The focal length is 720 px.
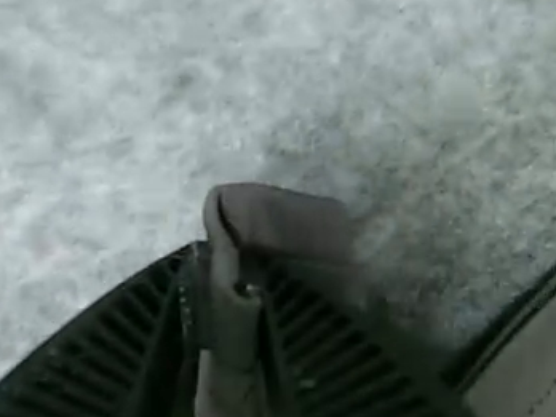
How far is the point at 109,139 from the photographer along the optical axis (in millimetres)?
140

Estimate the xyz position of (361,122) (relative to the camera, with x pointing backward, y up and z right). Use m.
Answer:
(-0.143, 0.017, 0.017)

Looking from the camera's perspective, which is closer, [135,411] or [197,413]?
[135,411]

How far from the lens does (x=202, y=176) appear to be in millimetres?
145

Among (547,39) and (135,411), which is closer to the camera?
(135,411)

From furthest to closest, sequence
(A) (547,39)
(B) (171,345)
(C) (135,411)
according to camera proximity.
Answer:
(A) (547,39) > (B) (171,345) > (C) (135,411)

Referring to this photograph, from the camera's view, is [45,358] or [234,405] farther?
[234,405]

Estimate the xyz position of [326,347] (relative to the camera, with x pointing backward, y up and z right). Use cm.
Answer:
(-10.2, -1.9, 0.7)

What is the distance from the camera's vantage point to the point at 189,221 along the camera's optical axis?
0.149m

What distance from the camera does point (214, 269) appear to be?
0.121 meters

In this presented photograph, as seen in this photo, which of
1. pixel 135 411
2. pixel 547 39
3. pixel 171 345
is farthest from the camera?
pixel 547 39

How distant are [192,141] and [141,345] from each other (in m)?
0.051

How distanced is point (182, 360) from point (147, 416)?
0.022 metres

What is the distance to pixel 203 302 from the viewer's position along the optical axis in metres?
0.120

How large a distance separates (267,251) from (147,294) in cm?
2.3

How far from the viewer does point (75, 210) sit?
0.147 m

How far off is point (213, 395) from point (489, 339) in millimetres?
63

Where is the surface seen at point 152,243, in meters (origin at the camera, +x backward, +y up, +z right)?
(-0.151, -0.007, -0.026)

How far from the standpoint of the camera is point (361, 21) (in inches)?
5.26

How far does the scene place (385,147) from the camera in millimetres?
146

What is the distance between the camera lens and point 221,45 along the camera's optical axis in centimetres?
13.3

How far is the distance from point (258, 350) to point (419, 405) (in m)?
0.032
